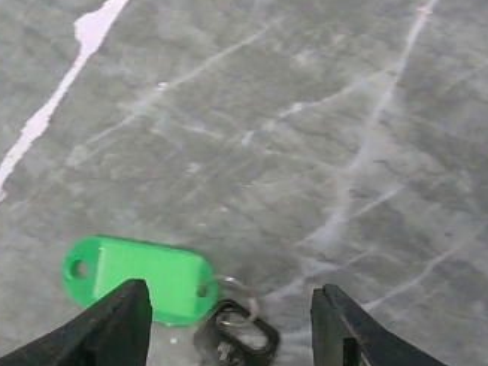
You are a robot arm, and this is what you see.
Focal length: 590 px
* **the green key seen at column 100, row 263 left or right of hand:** left
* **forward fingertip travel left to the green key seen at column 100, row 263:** 0.8 in
